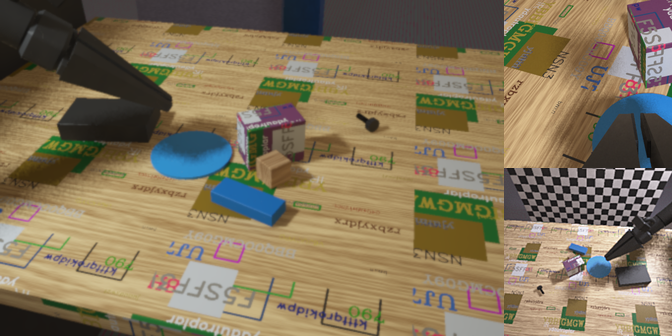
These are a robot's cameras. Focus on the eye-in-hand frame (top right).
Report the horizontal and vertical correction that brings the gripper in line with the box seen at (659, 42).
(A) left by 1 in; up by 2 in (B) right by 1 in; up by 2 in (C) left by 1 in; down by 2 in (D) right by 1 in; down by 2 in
(B) right by 1 in; up by 2 in

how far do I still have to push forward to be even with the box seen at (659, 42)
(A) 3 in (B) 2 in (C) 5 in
(A) 3 in

